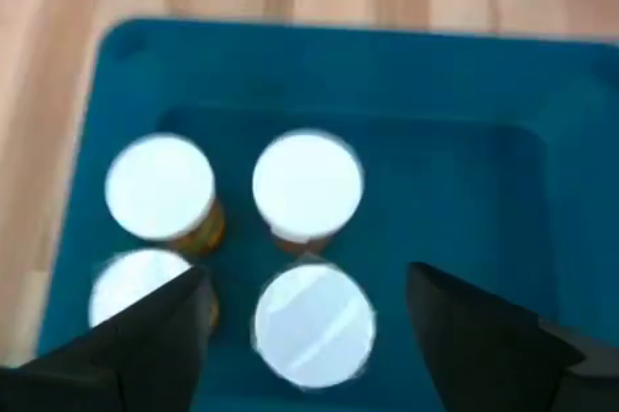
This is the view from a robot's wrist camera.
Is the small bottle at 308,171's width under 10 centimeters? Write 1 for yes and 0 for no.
1

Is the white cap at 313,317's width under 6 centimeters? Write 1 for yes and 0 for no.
1

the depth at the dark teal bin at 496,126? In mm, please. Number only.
257

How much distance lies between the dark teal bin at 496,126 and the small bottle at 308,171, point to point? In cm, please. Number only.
14.8

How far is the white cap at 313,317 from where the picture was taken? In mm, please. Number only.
164

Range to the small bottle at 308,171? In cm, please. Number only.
17.9

